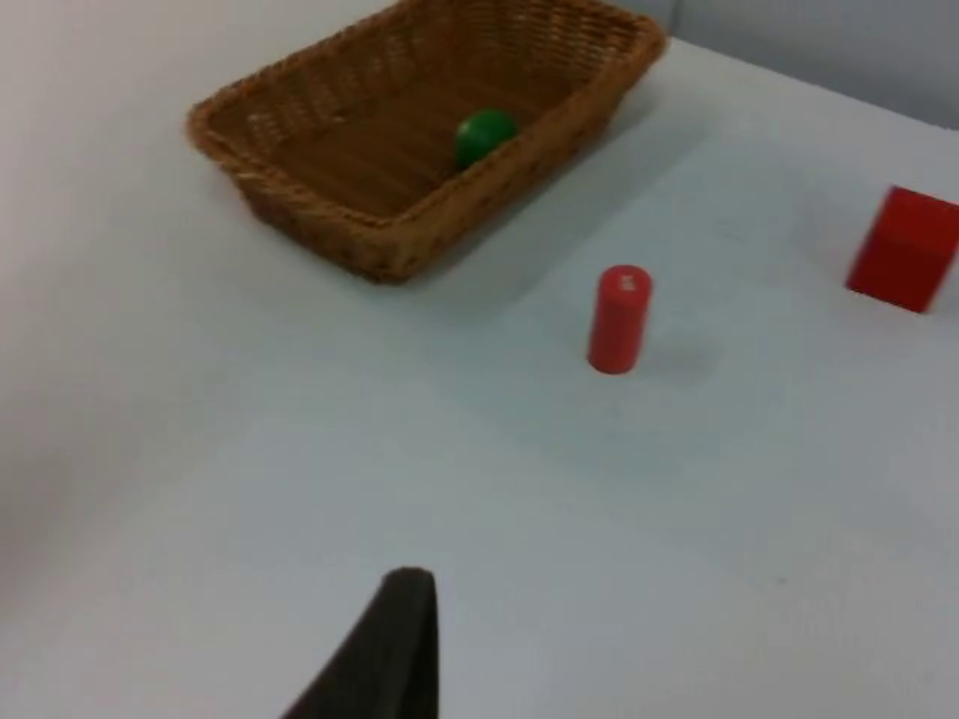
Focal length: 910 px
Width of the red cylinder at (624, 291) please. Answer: 2.7 centimeters
